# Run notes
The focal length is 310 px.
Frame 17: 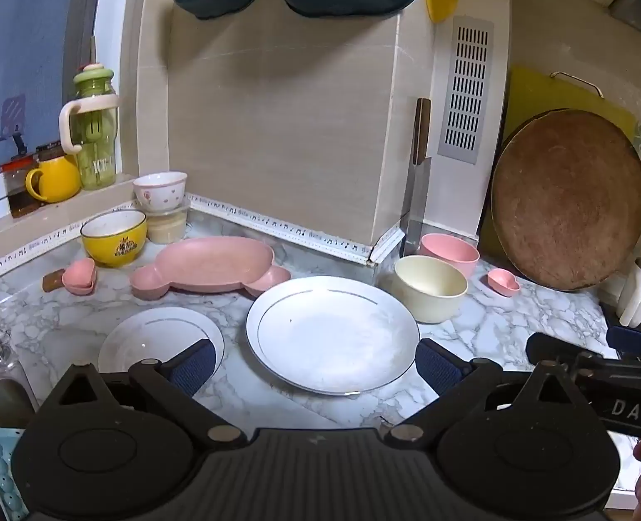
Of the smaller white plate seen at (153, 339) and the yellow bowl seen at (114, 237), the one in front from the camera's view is the smaller white plate.
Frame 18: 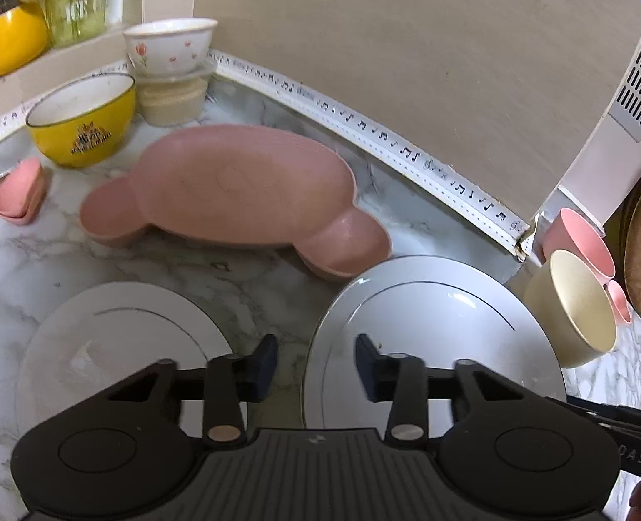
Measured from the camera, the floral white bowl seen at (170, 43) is 23 centimeters away.
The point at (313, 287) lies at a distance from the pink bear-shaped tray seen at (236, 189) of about 12 centimeters.
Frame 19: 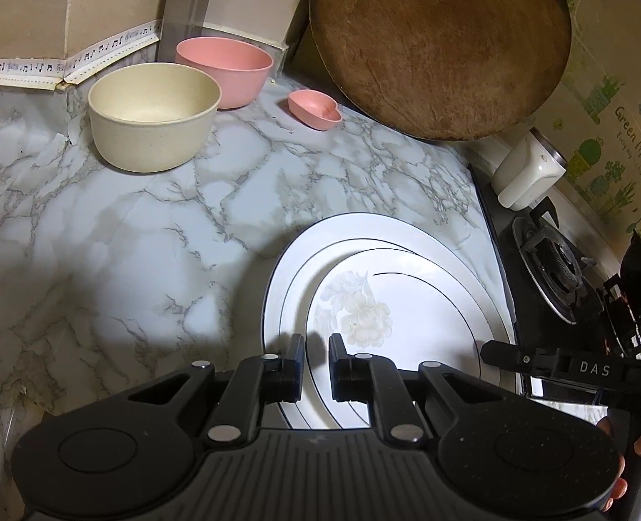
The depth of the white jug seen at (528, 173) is 37 centimeters.
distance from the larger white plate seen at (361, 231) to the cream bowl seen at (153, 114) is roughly 23 centimeters
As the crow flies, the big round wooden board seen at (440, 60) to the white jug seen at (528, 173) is 20 centimeters.
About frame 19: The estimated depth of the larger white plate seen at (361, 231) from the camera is 22 centimeters.
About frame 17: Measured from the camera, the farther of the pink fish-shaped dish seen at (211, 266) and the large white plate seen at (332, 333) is the pink fish-shaped dish.
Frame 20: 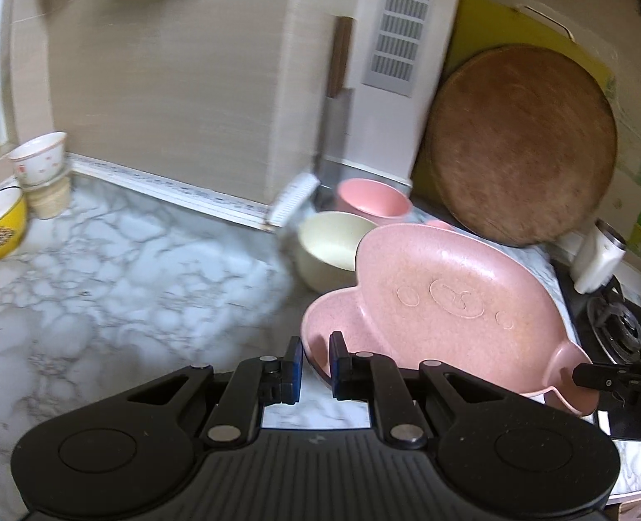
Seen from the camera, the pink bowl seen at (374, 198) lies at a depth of 50 centimeters.
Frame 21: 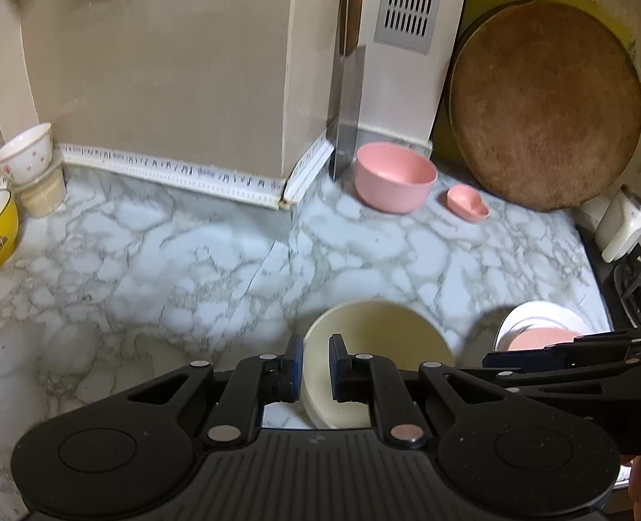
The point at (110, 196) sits 38 centimeters from the camera.
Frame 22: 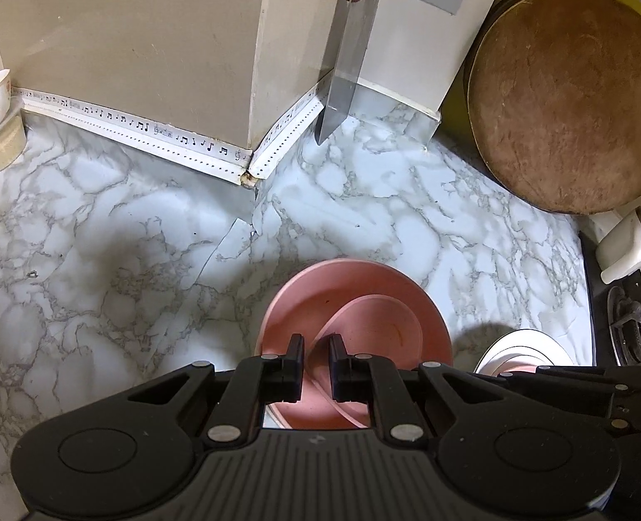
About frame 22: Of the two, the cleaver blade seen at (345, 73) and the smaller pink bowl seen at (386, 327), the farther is the cleaver blade.
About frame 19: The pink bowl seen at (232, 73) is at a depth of 26 centimeters.
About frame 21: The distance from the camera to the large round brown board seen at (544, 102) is 33 centimeters.
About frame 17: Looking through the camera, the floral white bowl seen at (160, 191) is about 51 centimeters away.
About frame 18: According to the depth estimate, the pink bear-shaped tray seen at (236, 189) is 27 centimeters from the camera.
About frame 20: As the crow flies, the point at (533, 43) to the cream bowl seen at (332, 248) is 53 centimeters.
